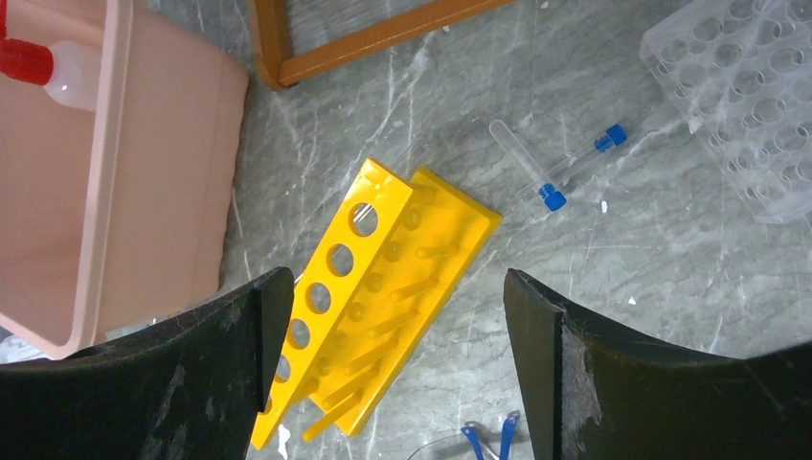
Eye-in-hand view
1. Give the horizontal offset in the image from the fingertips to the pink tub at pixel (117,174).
21.0 cm to the left
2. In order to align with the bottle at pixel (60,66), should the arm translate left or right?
left
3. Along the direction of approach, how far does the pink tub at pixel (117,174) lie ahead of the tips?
approx. 14.0 cm
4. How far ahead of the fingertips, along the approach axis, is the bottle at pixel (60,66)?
approx. 25.7 cm
